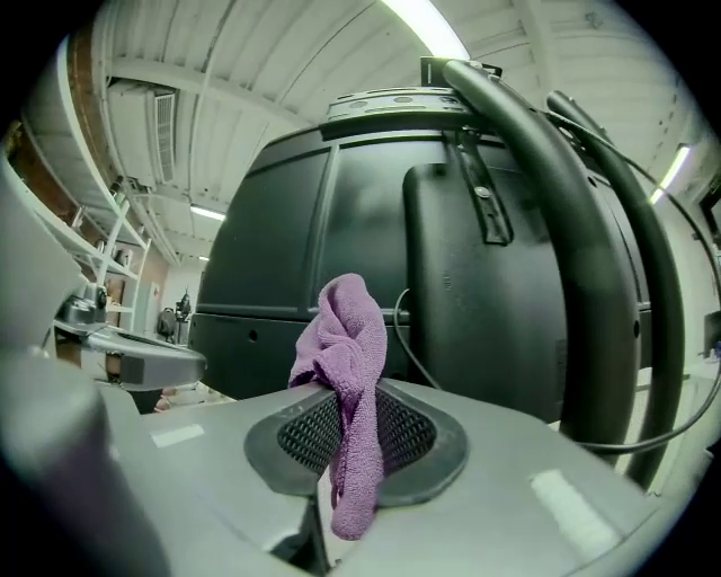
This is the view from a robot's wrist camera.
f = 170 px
Seen from the camera, of the spot at 330,293 and the spot at 264,302 the further one is the spot at 264,302.
Seen from the camera, of the spot at 350,138 and the spot at 352,234 the further one is the spot at 350,138.
Seen from the camera, of the spot at 384,239 and the spot at 438,218 the further one is the spot at 384,239.
From where the picture was taken, the spot at 424,212 is about 16.6 centimeters away.
